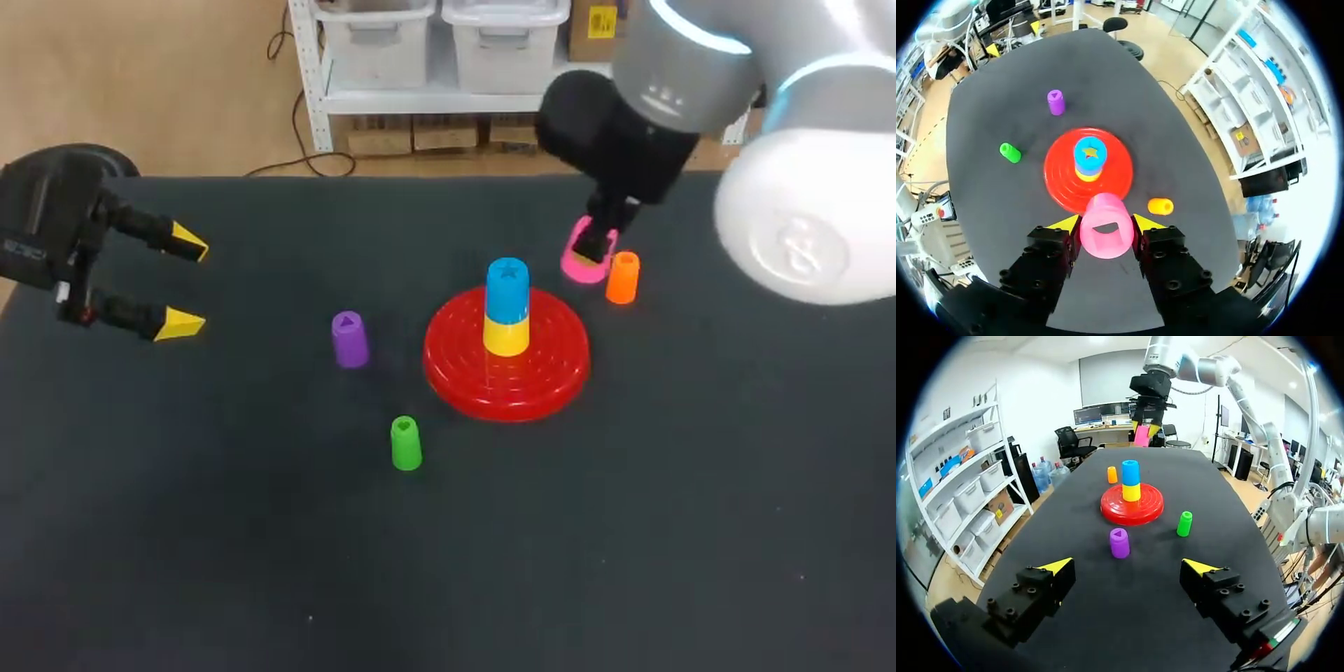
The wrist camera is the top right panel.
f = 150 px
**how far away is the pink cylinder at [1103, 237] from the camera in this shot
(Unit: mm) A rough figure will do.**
101 mm

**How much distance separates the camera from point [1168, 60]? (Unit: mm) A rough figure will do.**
1526 mm

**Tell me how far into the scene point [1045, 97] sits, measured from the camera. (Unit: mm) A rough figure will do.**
311 mm

